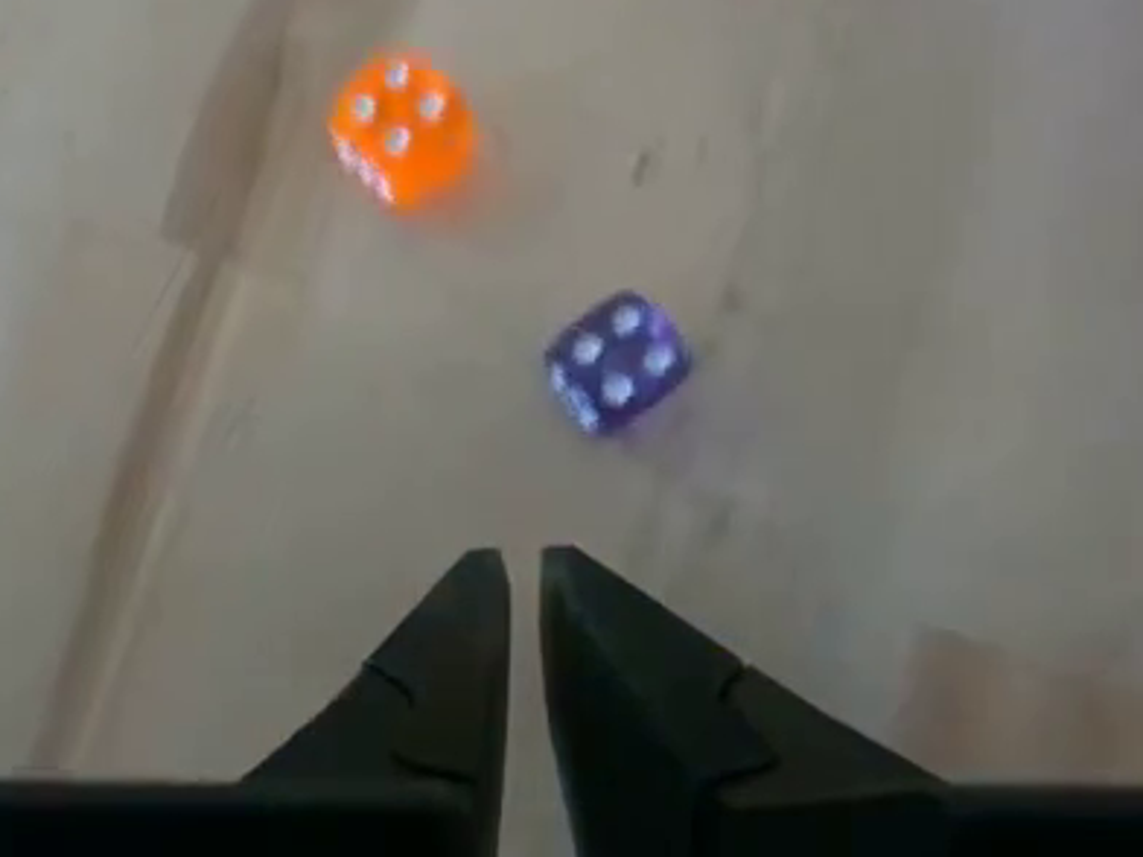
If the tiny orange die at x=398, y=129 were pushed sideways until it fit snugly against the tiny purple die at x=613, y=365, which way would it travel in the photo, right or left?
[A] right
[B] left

[A] right

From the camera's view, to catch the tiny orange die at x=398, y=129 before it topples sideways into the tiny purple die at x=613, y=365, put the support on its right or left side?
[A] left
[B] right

[B] right

